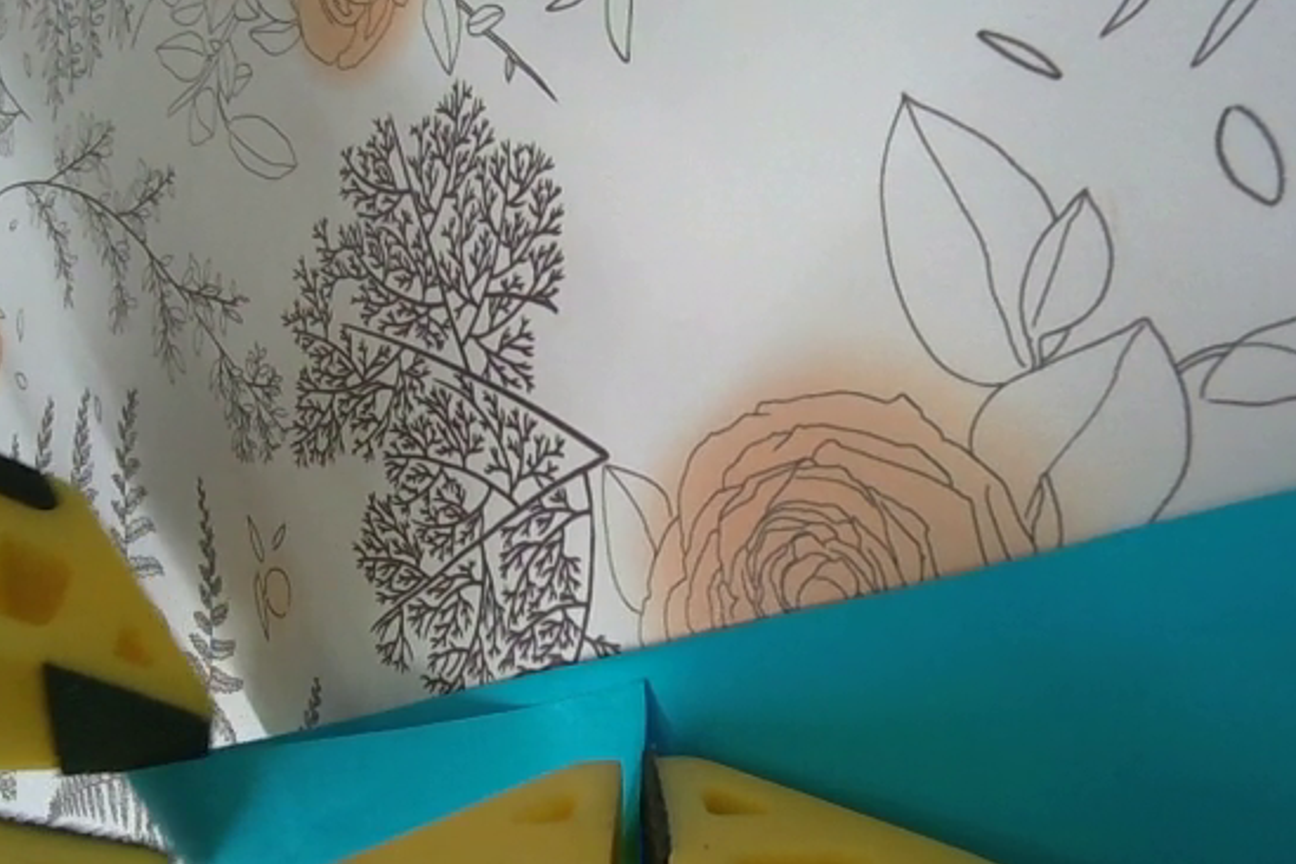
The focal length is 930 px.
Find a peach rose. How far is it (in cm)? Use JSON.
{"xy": [834, 496], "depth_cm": 8.4}
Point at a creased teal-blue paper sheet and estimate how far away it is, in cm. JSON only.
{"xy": [1131, 718], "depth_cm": 6.8}
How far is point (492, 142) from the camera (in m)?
0.110
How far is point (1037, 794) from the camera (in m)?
0.073
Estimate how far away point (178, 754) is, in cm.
12.5
